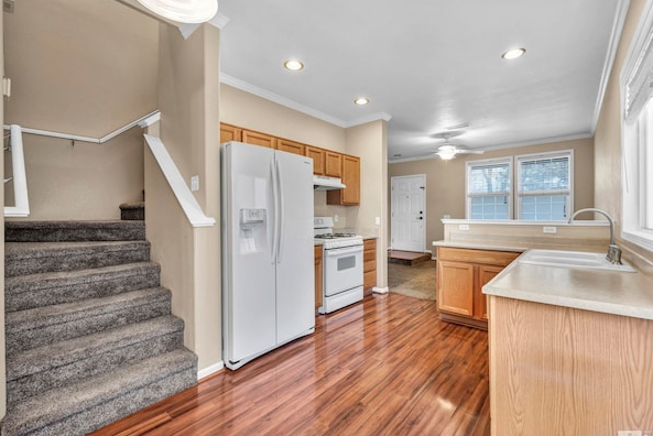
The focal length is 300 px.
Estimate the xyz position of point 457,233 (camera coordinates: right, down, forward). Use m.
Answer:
(1.58, 0.19, 3.58)

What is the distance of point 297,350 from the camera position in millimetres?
2712

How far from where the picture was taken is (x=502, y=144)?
6326 mm

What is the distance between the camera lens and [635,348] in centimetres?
110

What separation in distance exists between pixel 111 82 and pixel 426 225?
6.69 m

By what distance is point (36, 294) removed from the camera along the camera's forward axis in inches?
82.1

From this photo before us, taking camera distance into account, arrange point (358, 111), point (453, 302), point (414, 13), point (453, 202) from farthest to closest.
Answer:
point (453, 202) → point (358, 111) → point (453, 302) → point (414, 13)

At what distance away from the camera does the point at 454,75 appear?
3189 mm

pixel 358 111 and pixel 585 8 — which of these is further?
pixel 358 111

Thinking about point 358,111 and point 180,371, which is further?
point 358,111

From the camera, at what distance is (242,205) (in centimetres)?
243

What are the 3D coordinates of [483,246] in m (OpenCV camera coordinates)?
(1.66, 0.29, 3.14)

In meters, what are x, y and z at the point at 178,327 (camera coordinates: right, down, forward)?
(-1.11, 0.83, 2.31)

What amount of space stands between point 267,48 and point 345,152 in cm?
235

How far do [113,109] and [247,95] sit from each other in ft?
5.03

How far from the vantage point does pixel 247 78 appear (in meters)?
3.32

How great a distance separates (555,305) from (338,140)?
394cm

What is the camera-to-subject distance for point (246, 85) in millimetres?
3440

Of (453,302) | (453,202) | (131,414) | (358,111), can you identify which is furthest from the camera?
(453,202)

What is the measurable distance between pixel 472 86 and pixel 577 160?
3818 millimetres

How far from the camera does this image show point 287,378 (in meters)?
2.27

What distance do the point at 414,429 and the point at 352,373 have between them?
66cm
